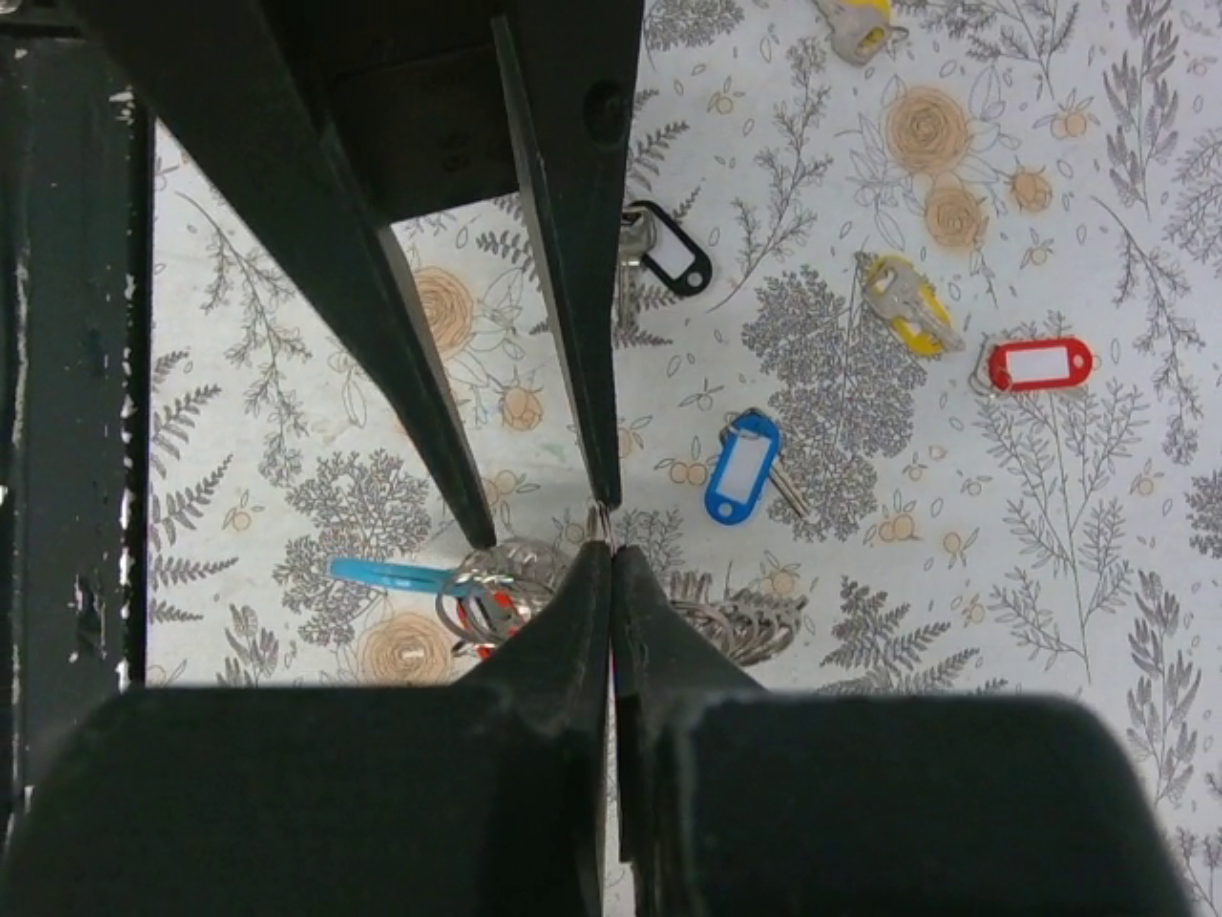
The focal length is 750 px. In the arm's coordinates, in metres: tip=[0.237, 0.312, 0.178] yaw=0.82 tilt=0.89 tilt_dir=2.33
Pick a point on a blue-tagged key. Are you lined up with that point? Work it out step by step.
Blue-tagged key: pixel (753, 438)
Spot straight below the gripper: (587, 516)
Offset right in the picture ≈ 0.070 m
Offset up in the picture ≈ 0.034 m
Picture right, in the arm's axes = (cos(yaw), sin(yaw)) = (cos(0.82), sin(0.82)) = (0.682, 0.731)
Picture up, in the arm's axes = (-sin(yaw), cos(yaw)) = (-0.731, 0.682)
Move = offset right × picture right + offset up × picture up = 0.070 × (0.682, 0.731) + 0.034 × (-0.731, 0.682) = (0.023, 0.074) m
Target = tip + move = (0.237, 0.312) + (0.023, 0.074) = (0.260, 0.386) m
Distance to move = √(0.023² + 0.074²) = 0.077 m
Lined up (within 0.02 m)? 0.077 ≥ 0.02, so no
